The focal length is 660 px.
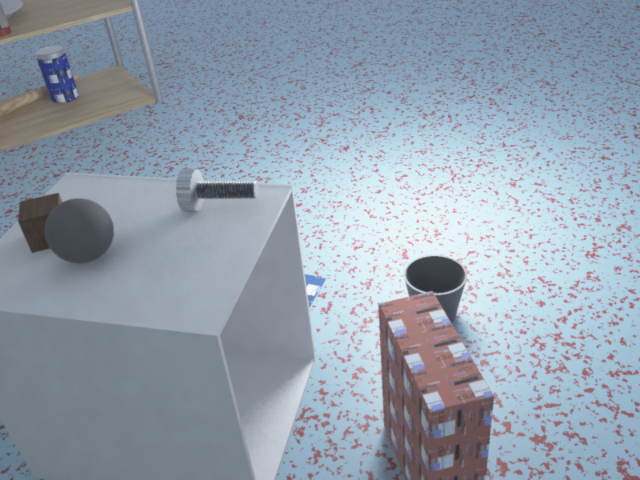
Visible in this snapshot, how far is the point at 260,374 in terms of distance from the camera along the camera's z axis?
0.931 metres

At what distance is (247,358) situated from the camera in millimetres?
959

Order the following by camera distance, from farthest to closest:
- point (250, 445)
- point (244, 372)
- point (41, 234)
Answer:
1. point (244, 372)
2. point (250, 445)
3. point (41, 234)

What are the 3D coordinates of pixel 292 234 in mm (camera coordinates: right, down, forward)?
(-34, -7, 817)

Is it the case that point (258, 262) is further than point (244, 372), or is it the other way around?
point (244, 372)

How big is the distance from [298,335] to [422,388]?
1.072 ft

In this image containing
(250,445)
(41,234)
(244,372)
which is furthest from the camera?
(244,372)

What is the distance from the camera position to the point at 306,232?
120.5 cm

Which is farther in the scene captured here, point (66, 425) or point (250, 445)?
point (250, 445)

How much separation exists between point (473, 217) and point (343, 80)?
0.694 meters

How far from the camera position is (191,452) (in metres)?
0.710

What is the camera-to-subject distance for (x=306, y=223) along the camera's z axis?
122.8cm

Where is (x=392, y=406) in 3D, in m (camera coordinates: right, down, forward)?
(0.084, 0.193, 0.768)

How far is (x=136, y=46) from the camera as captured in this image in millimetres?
2092

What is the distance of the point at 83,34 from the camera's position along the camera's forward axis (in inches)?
88.26

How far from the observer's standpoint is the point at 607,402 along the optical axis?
33.40 inches

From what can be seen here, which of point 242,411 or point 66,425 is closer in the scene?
point 66,425

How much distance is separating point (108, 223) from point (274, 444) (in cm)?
35.5

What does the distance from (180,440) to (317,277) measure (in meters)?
0.448

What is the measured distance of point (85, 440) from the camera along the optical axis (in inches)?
29.44

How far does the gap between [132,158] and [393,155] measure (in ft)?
1.915

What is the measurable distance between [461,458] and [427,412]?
0.277 ft

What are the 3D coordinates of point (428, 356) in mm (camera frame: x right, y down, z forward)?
(107, 115, 655)
